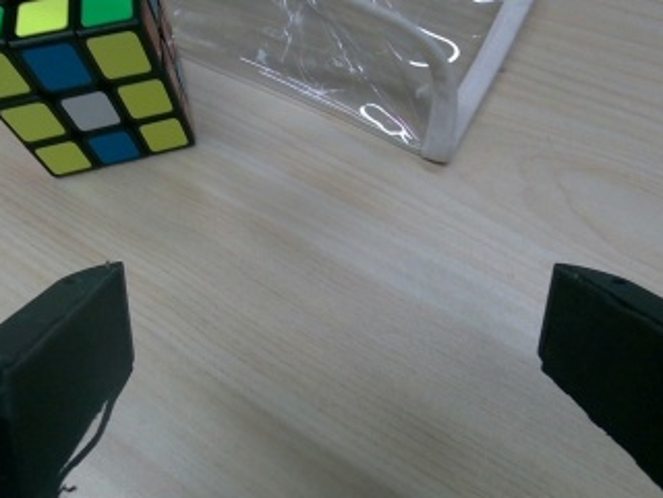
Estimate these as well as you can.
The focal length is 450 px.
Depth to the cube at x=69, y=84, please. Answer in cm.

13.3 centimetres.

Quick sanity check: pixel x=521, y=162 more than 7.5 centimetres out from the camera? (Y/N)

Y

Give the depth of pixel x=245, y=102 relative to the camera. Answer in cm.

Close to 18.2 centimetres.

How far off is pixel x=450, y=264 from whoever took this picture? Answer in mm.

It's about 152 millimetres away.

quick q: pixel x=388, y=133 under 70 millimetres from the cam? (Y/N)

N

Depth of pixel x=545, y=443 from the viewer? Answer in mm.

Its depth is about 129 millimetres.

